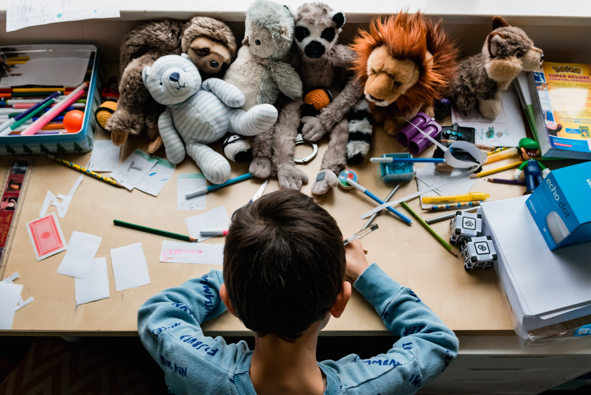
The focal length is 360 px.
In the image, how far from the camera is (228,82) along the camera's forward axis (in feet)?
3.12

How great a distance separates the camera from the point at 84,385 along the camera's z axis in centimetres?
87

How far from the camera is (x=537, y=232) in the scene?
81 centimetres

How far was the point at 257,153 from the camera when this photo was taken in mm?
942

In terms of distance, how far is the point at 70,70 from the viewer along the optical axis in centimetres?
102

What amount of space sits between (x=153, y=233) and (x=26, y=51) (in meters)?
0.67

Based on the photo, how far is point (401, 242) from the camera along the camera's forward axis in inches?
33.8

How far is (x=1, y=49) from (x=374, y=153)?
1.07 m

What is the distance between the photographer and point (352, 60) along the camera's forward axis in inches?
38.3

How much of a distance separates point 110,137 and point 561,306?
1.14 metres

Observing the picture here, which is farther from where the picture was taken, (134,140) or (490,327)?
(134,140)

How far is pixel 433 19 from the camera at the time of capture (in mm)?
964

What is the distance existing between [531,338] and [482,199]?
32 cm

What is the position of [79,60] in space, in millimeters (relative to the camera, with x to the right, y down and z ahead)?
(-613, -387, 1030)

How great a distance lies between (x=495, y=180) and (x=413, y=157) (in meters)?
0.21

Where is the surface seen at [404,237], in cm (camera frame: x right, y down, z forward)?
(26, 10, 86)

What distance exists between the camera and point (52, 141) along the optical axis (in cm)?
91

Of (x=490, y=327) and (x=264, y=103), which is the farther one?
(x=264, y=103)

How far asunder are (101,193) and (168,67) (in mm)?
358

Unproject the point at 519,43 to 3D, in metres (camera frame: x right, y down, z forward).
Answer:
(0.56, -0.38, 0.90)

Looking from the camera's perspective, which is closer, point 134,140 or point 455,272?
point 455,272
